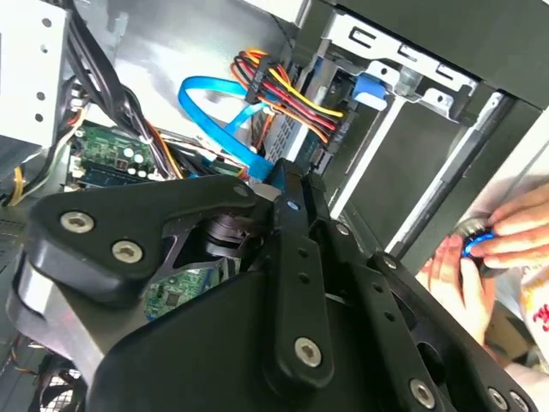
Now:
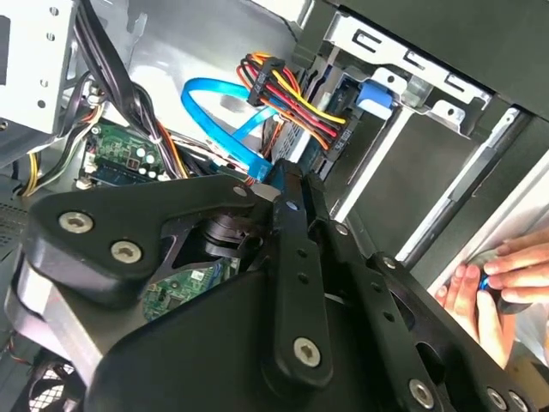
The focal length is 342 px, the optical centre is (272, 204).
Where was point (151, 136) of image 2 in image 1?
[141, 137]
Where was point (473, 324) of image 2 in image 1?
[458, 290]
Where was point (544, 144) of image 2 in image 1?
[526, 124]
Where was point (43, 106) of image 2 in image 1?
[40, 119]
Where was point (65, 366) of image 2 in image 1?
[71, 370]
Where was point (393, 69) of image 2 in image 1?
[387, 62]
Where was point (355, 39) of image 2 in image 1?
[351, 36]
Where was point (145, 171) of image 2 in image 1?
[134, 171]
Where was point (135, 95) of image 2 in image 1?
[125, 98]
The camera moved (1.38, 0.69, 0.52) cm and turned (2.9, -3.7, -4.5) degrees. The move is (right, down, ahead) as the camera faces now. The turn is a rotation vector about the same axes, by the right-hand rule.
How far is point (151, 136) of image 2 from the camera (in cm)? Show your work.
Match in image 1: (141, 137)
Lens distortion: small
Without the rotation = (141, 137) rotated by (-2.9, 3.7, 4.5) degrees = (172, 147)
Parallax in x = 172 - 151 = 21 px
Pixels from centre = 172 - 272 = -100 px
Depth = (focal length × move right - pixels from centre × move ahead) / parallax = (342 × 1.38 - (-100) × 0.52) / 21 = (471.96 - (-52)) / 21 = 523.96 / 21 = 25.0 cm
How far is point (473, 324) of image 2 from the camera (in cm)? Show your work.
Match in image 1: (458, 290)
Lens distortion: small
Without the rotation = (458, 290) rotated by (-2.9, 3.7, 4.5) degrees = (482, 328)
Parallax in x = 482 - 473 = 9 px, too small to triangulate
Estimated depth ≈ 39.6 cm
